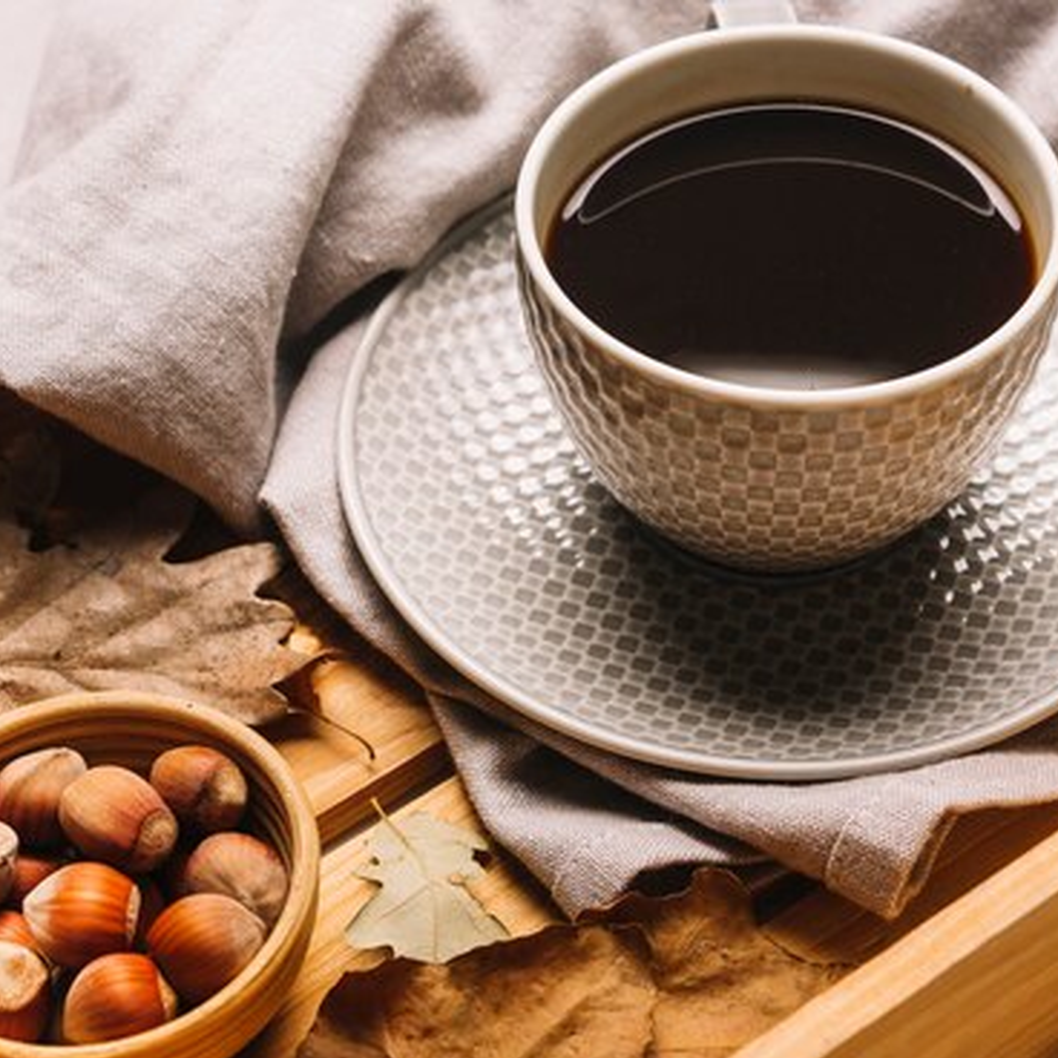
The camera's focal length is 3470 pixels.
Camera distance of the honeycomb textured cup seen at [774, 452]?
It's 60.6 centimetres away.

How much distance separates the camera from the surface at [685, 329]?
64.4 centimetres from the camera.

So how far is the textured saucer rim seen at [777, 766] from the surface at [1056, 651]?
Roughly 5.8 centimetres in a straight line.

What's the range from the camera to the hazelnut seen at [119, 820]?
Around 60.9 centimetres.

Estimate depth: the pile of hazelnuts seen at [96, 895].
It's roughly 60.3 centimetres from the lens.

What's the distance from my viewpoint to the surface at [38, 855]?
Maybe 62.0 centimetres.

Give the depth of the surface at [1056, 651] relative to the camera.
About 63.4 centimetres.

How far into the scene is the white ceramic cup seen at [786, 432], counting from the camera?
I'd estimate 60.0 centimetres.

